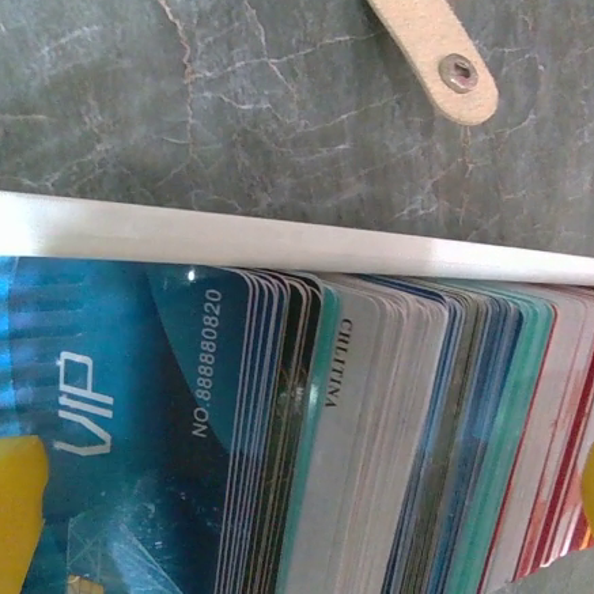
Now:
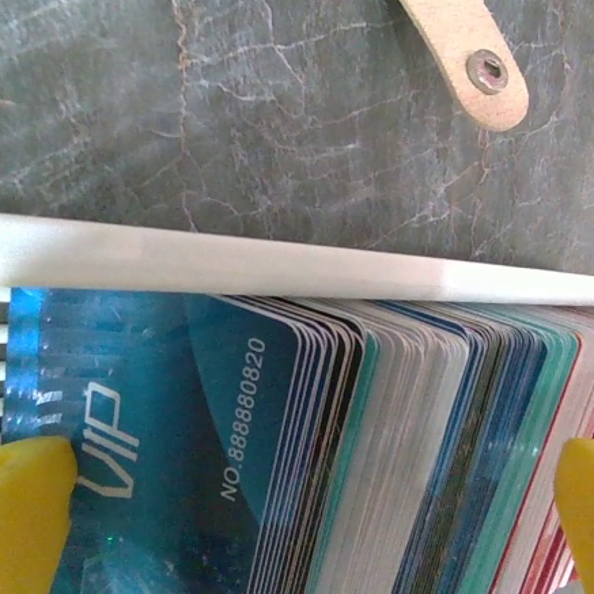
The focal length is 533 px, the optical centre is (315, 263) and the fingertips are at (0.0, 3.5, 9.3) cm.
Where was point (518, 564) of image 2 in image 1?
[516, 526]
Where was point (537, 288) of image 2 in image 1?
[515, 265]
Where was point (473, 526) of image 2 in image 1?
[467, 484]
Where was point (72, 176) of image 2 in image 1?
[96, 178]
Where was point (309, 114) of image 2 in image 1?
[301, 119]
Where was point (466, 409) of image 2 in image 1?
[451, 370]
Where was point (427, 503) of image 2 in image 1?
[420, 458]
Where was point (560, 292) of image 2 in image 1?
[539, 270]
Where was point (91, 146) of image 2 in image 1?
[112, 152]
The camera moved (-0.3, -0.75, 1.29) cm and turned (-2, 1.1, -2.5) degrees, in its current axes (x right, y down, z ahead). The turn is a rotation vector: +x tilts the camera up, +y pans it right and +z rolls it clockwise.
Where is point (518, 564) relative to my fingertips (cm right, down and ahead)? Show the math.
Same point in image 1: (516, 526)
Lens distortion: small
Corrected for the turn = (516, 526) rotated by (2, -1.1, 2.5) degrees = (490, 510)
Shift in y = 510 - 564 = -54 px
Pixels from centre = 510 - 263 = 247 px
Depth = (focal length * move down - pixels from centre * move ahead) / shift = (533 * (-0.75) - 247 * 1.29) / (-54) = (-399.75 - 318.63) / (-54) = -718.38 / (-54) = 13.3 cm
Right of the camera = (x - centre x) * depth / focal length = (518 - 315) * 13.3 / 533 = 5.1 cm
Down from the camera = (y - centre y) * depth / focal length = (564 - 263) * 13.3 / 533 = 7.5 cm
From the fingertips = (right, down, depth) - fingertips = (5.1, 7.5, 13.3) - (0.0, 3.5, 9.3) = (5.1, 4.0, 4.0) cm
Would the fingertips close on that exact spot? no
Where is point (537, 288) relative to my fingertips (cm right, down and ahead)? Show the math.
Same point in image 1: (515, 265)
Lens distortion: small
Corrected for the turn = (515, 265) rotated by (2, -1.1, 2.5) degrees = (504, 255)
Shift in x = 504 - 537 = -33 px
Pixels from centre = 504 - 315 = 189 px
Depth = (focal length * move right - pixels from centre * move ahead) / shift = (533 * (-0.3) - 189 * 1.29) / (-33) = (-159.9 - 243.81) / (-33) = -403.71 / (-33) = 12.2 cm
Right of the camera = (x - centre x) * depth / focal length = (537 - 315) * 12.2 / 533 = 5.1 cm
Down from the camera = (y - centre y) * depth / focal length = (288 - 263) * 12.2 / 533 = 0.6 cm
From the fingertips = (right, down, depth) - fingertips = (5.1, 0.6, 12.2) - (0.0, 3.5, 9.3) = (5.1, -2.9, 2.9) cm
Would the fingertips close on that exact spot? no
